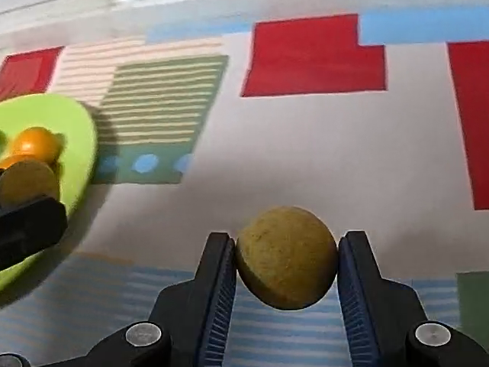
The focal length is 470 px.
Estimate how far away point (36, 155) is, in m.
0.293
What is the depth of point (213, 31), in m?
0.400
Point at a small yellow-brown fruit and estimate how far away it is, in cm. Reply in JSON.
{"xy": [285, 249], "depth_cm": 11.3}
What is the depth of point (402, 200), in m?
0.248
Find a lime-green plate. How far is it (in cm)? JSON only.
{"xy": [52, 112], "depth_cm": 34.8}
